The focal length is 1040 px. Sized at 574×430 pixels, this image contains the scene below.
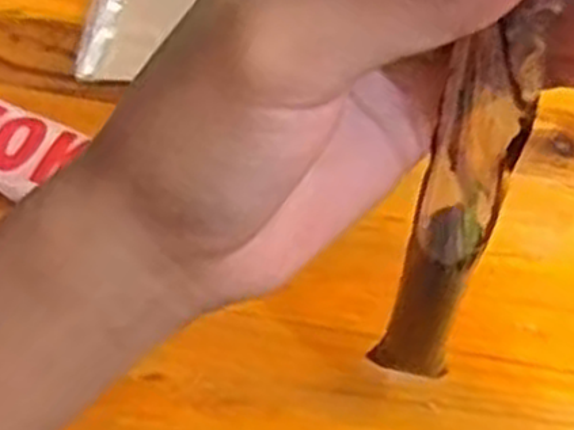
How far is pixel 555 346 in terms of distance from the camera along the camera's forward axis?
1.306 ft

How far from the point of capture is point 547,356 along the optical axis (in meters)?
0.40

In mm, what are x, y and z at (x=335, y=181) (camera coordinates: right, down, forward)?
(12, -8, 251)

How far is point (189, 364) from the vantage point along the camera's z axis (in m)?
0.39

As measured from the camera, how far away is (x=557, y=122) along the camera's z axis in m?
0.45

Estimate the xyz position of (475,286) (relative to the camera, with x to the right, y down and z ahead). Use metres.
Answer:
(0.075, 0.029, 0.408)

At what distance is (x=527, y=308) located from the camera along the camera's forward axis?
0.41m

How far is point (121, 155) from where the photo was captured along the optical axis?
22.5 centimetres

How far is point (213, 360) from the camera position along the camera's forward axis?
0.40 metres

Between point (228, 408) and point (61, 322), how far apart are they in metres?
0.15

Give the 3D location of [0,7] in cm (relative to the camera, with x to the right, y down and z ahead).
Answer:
(-13.0, -9.4, 49.2)

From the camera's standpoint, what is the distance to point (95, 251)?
23.4cm

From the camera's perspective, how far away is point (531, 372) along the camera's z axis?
0.39 metres
